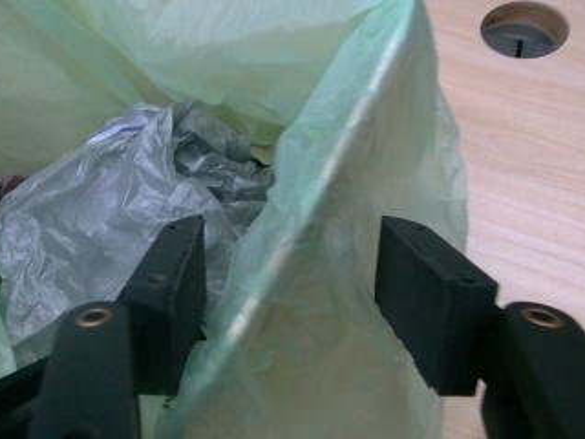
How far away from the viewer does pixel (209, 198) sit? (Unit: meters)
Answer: Looks like 0.115 m.
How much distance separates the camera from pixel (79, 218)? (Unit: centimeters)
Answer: 11.7 cm from the camera.
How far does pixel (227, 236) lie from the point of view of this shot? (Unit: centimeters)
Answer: The camera is 11.0 cm from pixel (227, 236).
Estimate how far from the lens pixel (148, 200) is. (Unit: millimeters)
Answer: 114 mm or so.
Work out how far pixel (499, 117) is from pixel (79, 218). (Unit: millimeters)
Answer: Looks like 236 mm.
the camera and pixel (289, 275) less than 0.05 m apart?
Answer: no
